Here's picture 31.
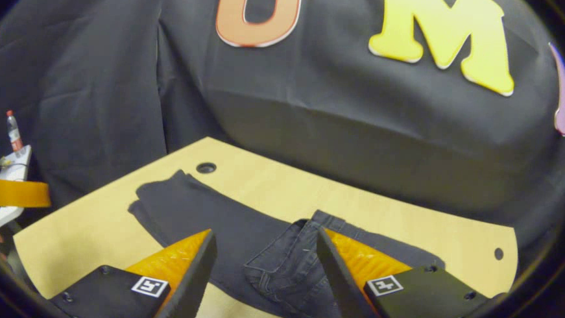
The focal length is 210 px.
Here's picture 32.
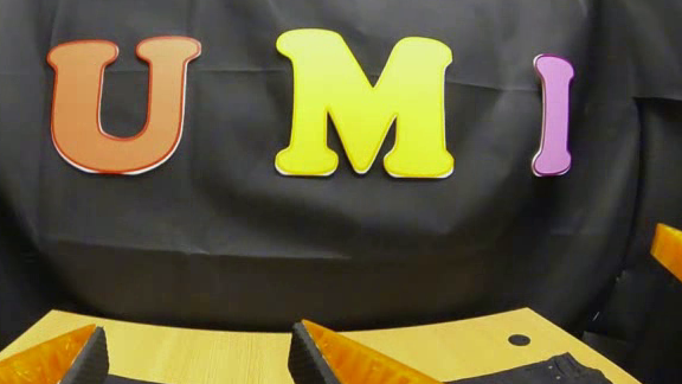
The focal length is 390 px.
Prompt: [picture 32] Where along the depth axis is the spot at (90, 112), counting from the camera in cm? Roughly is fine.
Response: 58

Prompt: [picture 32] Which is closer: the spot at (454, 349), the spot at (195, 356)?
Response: spot at (195, 356)

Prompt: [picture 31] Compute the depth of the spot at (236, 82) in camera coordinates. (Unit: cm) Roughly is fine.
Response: 53

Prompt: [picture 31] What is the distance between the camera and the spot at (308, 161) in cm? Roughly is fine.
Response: 55

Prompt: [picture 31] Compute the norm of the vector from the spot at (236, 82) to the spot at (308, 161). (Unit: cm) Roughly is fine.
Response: 32

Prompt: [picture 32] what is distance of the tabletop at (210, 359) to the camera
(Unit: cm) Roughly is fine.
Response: 54

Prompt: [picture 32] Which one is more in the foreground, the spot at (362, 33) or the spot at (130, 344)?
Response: spot at (130, 344)

